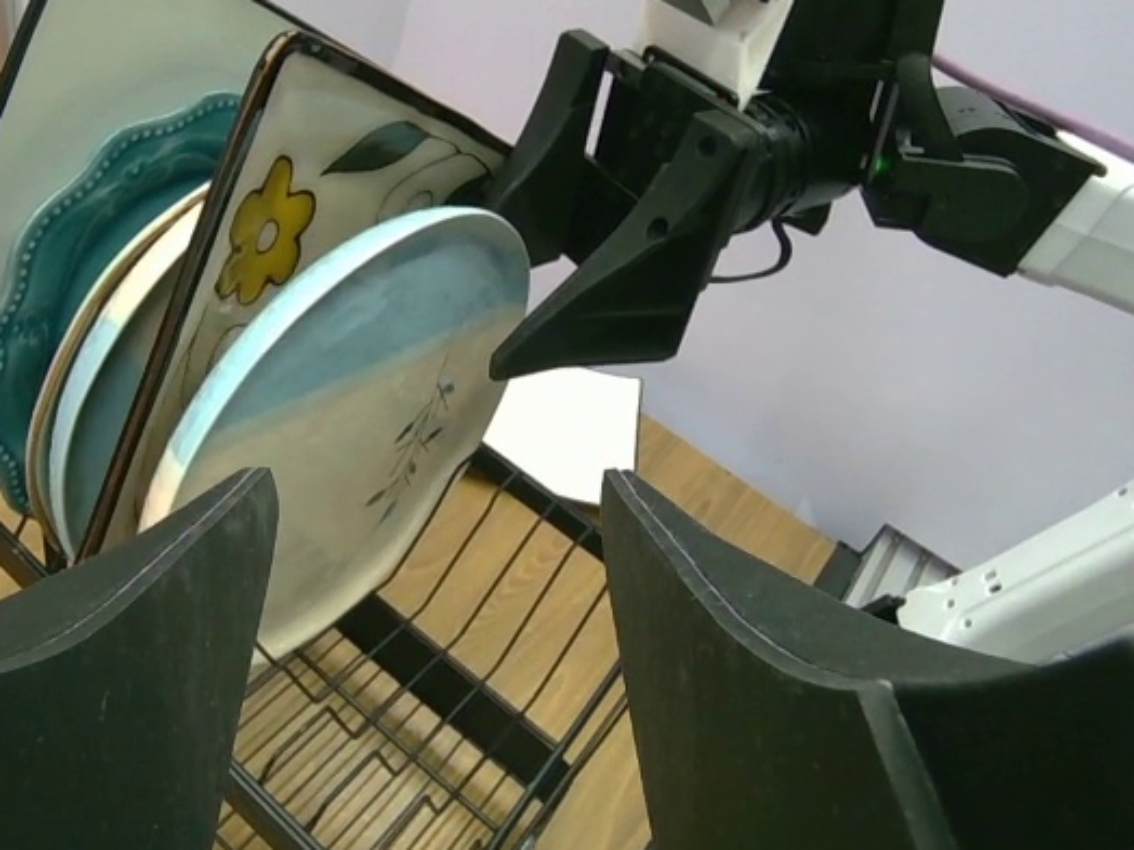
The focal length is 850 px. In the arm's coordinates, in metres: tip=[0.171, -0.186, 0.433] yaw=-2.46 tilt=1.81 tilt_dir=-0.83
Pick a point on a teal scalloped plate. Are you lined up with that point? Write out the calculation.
Teal scalloped plate: at (150, 163)
Going straight down, the gripper lands: below the picture
Offset right in the picture ~ -0.099 m
Offset up in the picture ~ 0.175 m
Picture right, in the arm's axes = (cos(yaw), sin(yaw)) = (cos(-2.46), sin(-2.46)) = (-0.777, -0.630)
Picture up, in the arm's axes = (-sin(yaw), cos(yaw)) = (0.630, -0.777)
Move = offset right * picture right + offset up * picture up = -0.099 * (-0.777, -0.630) + 0.175 * (0.630, -0.777) = (0.187, -0.074) m
Target = tip + move = (0.171, -0.186) + (0.187, -0.074) = (0.358, -0.260) m
Length of the move = sqrt(0.187**2 + (-0.074)**2) = 0.201 m
Lined up (within 0.02 m)? 0.201 >= 0.02, so no
